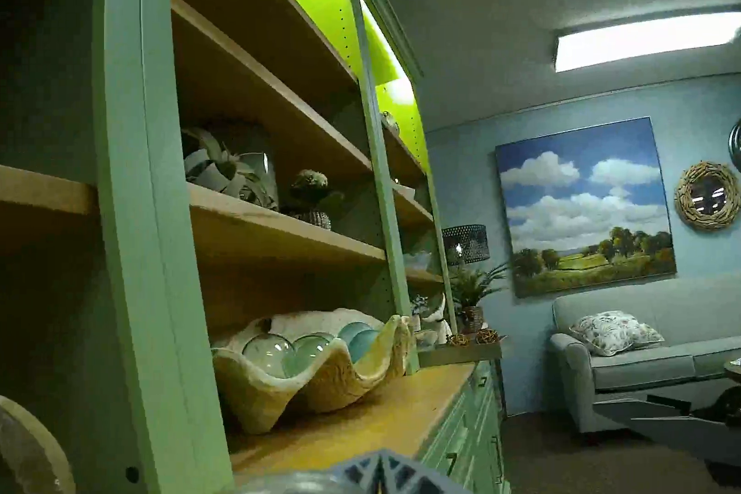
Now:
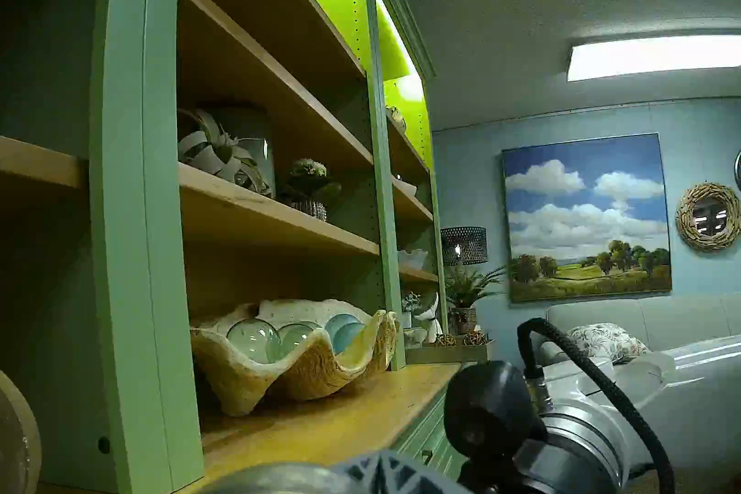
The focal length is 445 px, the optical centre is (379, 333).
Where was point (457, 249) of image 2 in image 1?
[459, 248]
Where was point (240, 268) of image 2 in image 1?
[248, 284]
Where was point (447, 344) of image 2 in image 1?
[458, 344]
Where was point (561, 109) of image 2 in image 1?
[552, 101]
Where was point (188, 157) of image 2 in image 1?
[192, 176]
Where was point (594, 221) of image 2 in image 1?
[593, 209]
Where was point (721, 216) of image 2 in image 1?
[718, 194]
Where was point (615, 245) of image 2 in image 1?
[616, 232]
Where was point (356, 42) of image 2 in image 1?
[345, 50]
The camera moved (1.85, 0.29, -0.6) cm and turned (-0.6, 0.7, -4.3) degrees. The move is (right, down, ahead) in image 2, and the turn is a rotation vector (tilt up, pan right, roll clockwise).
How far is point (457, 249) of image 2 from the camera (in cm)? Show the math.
Match in image 1: (459, 248)
Lens distortion: small
Corrected for the turn = (459, 248) rotated by (0.6, -0.7, 4.3) degrees = (460, 249)
Disparity in x = 460 - 457 = 3 px, too small to triangulate
Depth by eye ~ 331.1 cm
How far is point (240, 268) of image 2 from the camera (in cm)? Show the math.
Match in image 1: (248, 284)
Lens distortion: small
Corrected for the turn = (248, 284) rotated by (0.6, -0.7, 4.3) degrees = (246, 269)
Disparity in x = 246 - 240 = 6 px, too small to triangulate
Depth by eye ~ 103.1 cm
